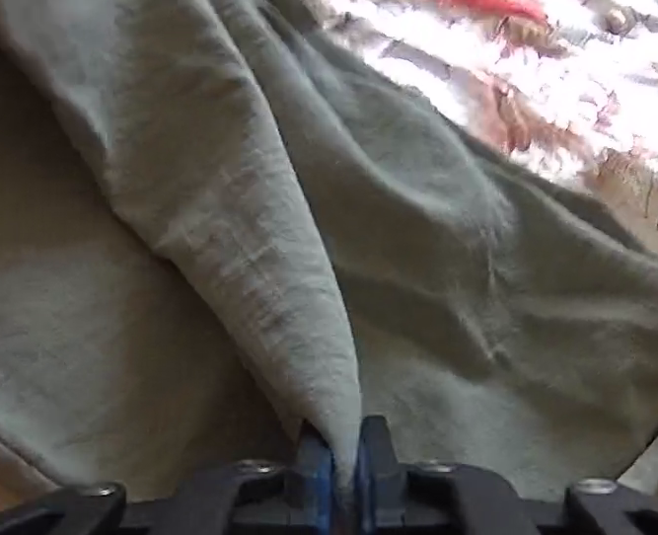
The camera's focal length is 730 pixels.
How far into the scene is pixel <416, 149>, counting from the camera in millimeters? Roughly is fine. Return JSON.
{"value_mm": 235}
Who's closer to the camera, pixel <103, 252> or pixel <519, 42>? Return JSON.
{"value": "pixel <103, 252>"}
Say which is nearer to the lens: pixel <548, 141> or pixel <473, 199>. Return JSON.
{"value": "pixel <473, 199>"}
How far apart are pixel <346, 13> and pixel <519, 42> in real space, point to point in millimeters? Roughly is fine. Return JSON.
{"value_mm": 83}
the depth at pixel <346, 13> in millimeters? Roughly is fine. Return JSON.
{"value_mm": 322}
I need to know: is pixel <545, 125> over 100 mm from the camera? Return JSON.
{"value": true}
